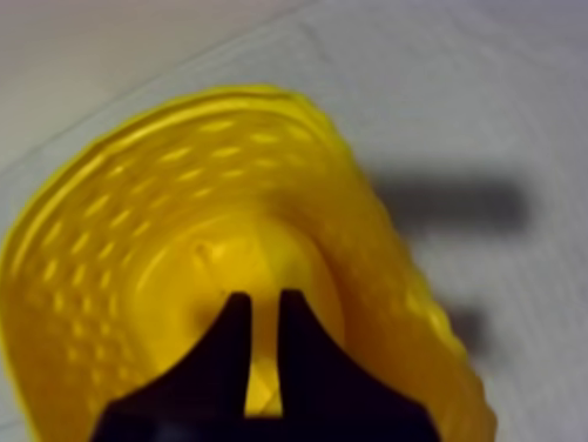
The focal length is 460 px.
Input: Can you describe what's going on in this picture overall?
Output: A dark two-fingered gripper is pointing down into an open yellow container with a dimpled inner wall. The container rests on a pale, greyish surface with blurry dark shadows to its right. The whole view is somewhat out of focus.
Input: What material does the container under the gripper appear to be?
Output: It looks like it is made of flexible plastic or a similar rubbery material.
Input: Looking at this photo, what's the depth of the point at x=87, y=303? No need to be exact. Say it as you would aloud.
Output: twenty-three centimetres
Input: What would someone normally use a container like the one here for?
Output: It would normally be used for holding or carrying small items.
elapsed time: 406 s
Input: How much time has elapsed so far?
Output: 406 seconds
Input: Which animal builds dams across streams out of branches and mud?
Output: Beavers build dams out of branches and mud.
Input: Tell me the distance between the camera and the point at x=317, y=148. No need to be exact. Say it as you would aloud.
Output: twenty centimetres
Input: Estimate depth: the basket at x=98, y=188. No need to be exact. Say it as you would aloud.
Output: twenty-one centimetres
